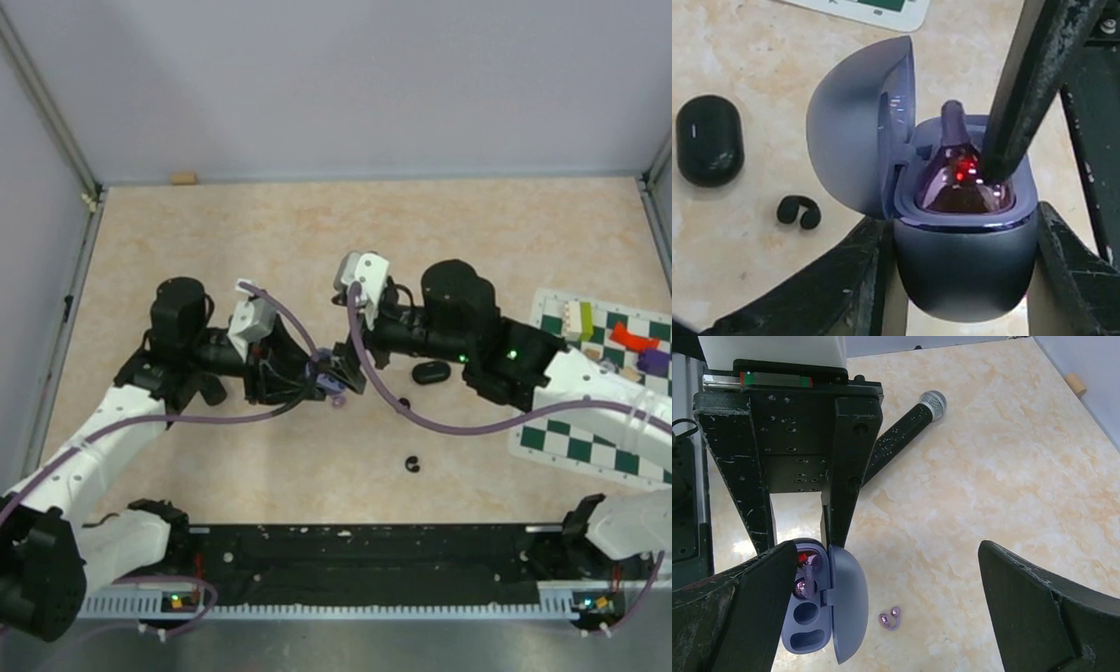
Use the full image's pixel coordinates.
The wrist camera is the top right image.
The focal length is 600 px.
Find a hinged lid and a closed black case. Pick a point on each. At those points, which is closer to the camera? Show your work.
Hinged lid: at (853, 132), depth ≈ 10.5 cm
Closed black case: at (708, 138), depth ≈ 37.2 cm
Compare the depths: 10.5 < 37.2
Closer: hinged lid
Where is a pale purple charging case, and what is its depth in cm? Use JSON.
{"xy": [964, 284], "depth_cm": 10.4}
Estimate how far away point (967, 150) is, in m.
0.11
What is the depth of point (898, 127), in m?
0.12
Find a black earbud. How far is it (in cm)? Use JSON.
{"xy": [791, 209], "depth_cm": 37.0}
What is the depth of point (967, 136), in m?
0.11
